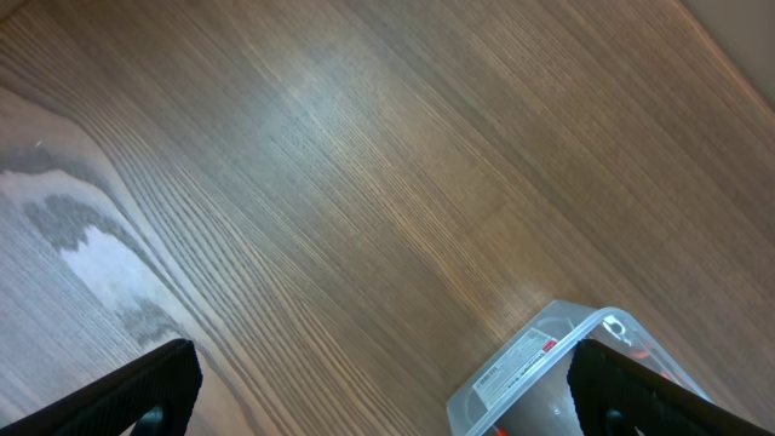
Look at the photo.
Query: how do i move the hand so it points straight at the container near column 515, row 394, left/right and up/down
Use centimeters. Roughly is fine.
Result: 10 centimeters right, 18 centimeters down
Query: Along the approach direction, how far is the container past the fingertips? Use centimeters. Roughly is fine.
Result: approx. 14 centimeters
